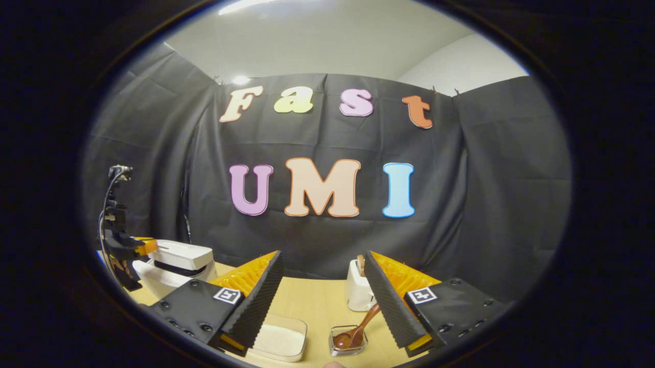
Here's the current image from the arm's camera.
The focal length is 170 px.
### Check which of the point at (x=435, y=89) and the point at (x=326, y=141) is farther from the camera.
The point at (x=435, y=89).

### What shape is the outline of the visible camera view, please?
Roughly oval

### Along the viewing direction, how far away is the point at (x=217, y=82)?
75.7 cm.

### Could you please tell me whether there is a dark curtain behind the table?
Yes, a black curtain hangs behind the table.

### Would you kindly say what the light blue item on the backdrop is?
The letter I

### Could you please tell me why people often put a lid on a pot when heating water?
A lid traps heat and steam, so the water boils faster.

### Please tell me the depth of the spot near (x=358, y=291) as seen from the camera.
39.9 cm.

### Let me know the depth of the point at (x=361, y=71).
148.9 cm.

